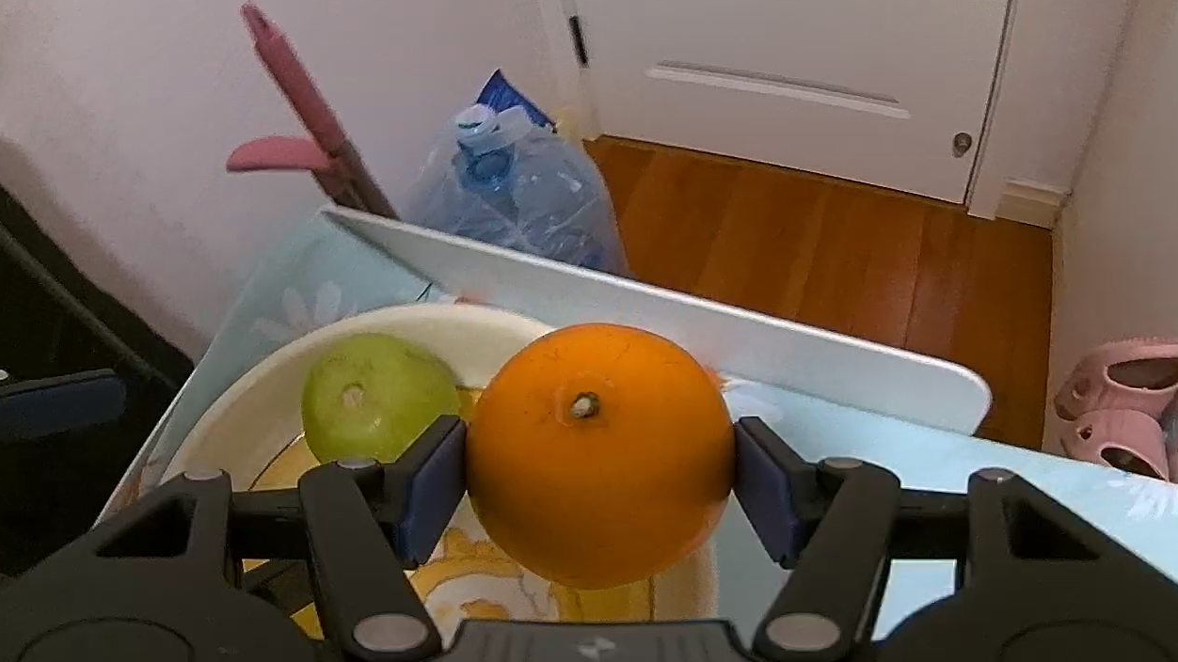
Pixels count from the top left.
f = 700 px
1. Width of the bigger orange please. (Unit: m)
0.050 m
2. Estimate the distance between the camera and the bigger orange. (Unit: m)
The bigger orange sits about 0.118 m away.
